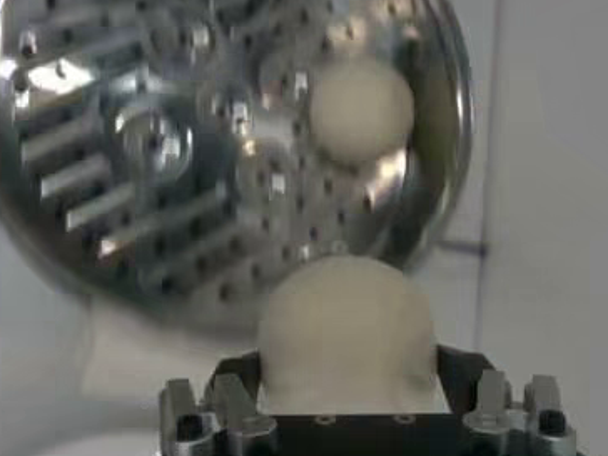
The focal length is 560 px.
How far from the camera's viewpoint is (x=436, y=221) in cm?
32.2

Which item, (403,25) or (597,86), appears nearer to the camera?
(403,25)

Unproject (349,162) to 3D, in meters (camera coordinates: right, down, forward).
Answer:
(0.033, -0.045, 0.386)

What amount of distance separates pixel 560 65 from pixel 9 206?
503 millimetres

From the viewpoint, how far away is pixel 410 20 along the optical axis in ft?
1.25

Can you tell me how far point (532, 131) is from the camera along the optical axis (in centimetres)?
56.0

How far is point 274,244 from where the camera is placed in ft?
1.21

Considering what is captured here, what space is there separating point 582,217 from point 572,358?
0.12 metres

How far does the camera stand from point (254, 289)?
1.180 feet

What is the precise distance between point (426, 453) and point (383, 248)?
21.9 cm

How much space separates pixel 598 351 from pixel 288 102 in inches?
12.57

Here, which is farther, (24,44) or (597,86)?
(597,86)

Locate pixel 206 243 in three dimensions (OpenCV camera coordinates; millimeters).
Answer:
(-61, 10, 353)

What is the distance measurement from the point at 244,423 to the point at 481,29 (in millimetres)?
589

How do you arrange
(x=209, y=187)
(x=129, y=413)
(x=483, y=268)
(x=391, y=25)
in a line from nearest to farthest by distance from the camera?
1. (x=209, y=187)
2. (x=391, y=25)
3. (x=129, y=413)
4. (x=483, y=268)

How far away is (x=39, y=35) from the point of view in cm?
33.3

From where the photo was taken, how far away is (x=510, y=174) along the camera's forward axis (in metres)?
0.58

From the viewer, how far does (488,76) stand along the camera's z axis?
61.8 centimetres

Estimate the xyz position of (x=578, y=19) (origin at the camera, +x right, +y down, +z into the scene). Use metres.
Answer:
(0.271, -0.205, 0.532)

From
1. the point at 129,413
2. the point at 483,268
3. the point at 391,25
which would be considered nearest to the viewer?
the point at 391,25

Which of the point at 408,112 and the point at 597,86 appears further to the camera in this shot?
the point at 597,86

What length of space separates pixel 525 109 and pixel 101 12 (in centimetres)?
42.6

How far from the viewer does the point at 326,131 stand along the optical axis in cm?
37.8
